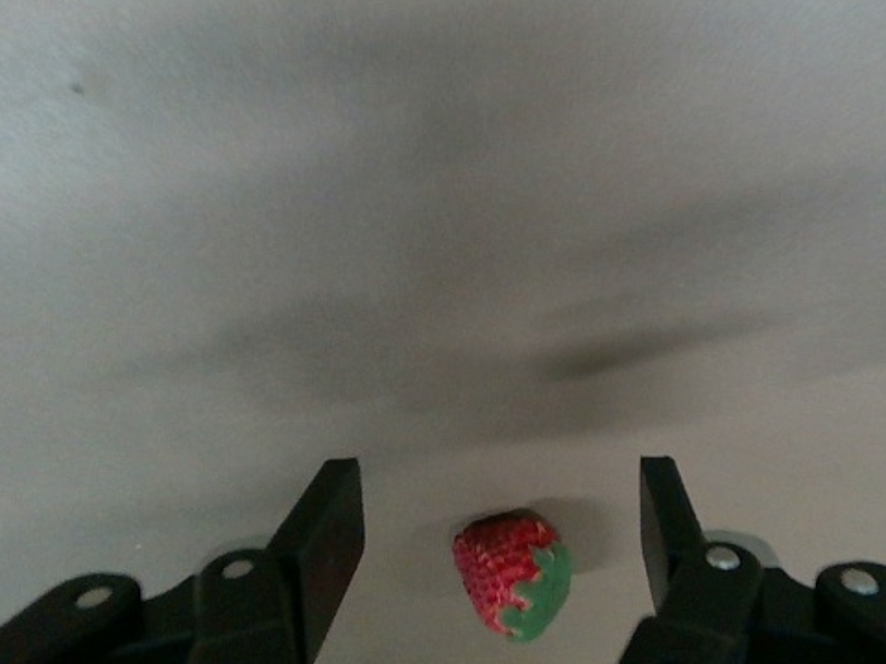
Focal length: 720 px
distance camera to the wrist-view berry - 0.211 metres.
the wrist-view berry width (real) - 0.033 metres.
